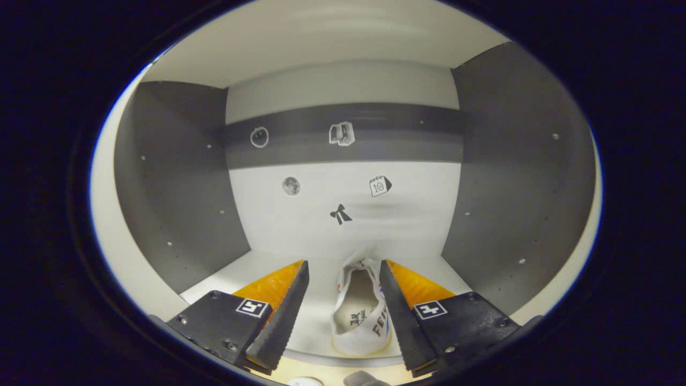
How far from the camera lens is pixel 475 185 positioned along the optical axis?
0.781 ft

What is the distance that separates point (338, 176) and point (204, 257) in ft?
1.094

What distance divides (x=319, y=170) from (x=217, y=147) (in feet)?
0.797

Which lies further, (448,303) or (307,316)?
(307,316)

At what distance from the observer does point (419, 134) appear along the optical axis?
0.277m

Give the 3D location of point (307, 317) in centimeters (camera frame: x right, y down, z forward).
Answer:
(-5.4, 20.0, 18.9)

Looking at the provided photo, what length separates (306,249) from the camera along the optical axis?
38.9cm

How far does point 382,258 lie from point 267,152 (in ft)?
1.224

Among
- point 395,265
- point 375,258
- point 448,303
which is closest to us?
point 448,303

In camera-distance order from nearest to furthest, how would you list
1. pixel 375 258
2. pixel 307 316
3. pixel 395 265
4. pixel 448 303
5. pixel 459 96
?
pixel 448 303 → pixel 395 265 → pixel 307 316 → pixel 459 96 → pixel 375 258

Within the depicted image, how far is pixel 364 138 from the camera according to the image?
29.2 cm

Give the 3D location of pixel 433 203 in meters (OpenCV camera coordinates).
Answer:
(0.183, 0.015, 0.318)

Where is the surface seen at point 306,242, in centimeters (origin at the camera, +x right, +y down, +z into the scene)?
(-8.9, 12.1, 38.2)

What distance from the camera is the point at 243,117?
292 millimetres

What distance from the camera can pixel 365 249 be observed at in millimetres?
371

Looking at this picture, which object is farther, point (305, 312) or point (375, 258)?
point (375, 258)

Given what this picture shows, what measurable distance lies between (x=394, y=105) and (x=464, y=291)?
41.3cm

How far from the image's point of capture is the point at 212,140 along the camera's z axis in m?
0.265

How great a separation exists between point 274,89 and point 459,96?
37.9 cm

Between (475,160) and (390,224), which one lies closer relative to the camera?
(475,160)

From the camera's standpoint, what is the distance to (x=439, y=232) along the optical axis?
13.32 inches

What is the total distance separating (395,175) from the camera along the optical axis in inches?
12.15

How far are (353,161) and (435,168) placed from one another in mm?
159
